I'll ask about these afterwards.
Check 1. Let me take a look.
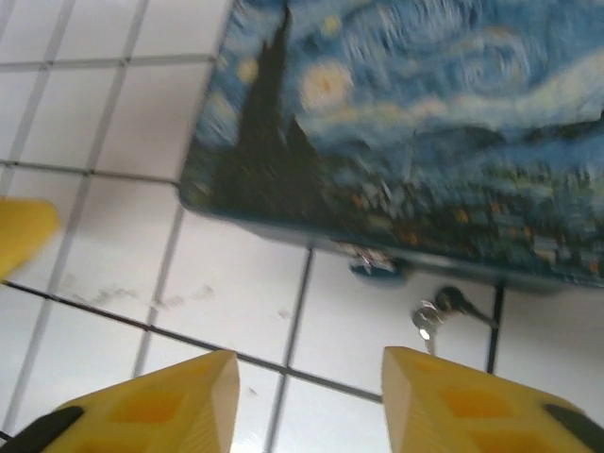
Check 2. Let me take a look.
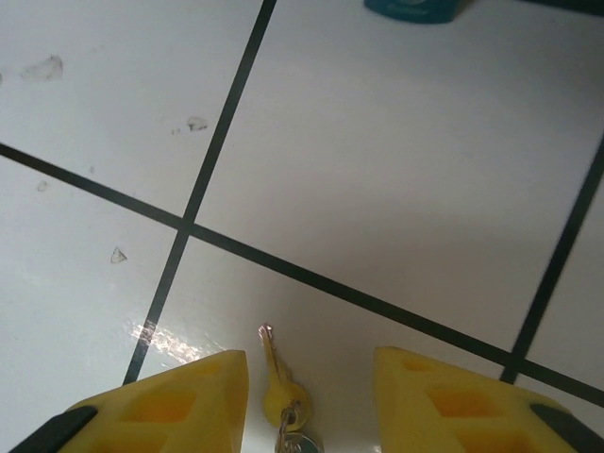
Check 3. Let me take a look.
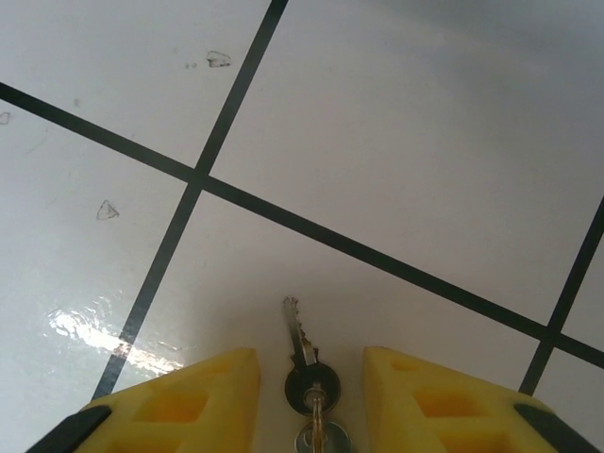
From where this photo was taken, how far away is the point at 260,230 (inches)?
around 3.7 in
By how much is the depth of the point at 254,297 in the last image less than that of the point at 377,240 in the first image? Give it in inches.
1.4 in
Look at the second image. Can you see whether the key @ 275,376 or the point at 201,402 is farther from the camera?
the key @ 275,376
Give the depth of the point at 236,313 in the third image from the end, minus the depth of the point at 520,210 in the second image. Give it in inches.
5.0 in
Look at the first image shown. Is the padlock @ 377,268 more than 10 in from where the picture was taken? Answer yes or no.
no
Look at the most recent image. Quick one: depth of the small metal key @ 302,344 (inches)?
around 3.7 in
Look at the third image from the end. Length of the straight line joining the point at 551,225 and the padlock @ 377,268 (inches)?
around 3.0 in
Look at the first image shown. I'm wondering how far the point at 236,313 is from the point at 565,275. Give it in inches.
around 6.6 in
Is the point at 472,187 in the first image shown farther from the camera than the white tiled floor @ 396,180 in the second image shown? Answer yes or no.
yes
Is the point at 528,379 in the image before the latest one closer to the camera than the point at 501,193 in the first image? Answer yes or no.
yes
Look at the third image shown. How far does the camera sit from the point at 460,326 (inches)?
around 3.8 in
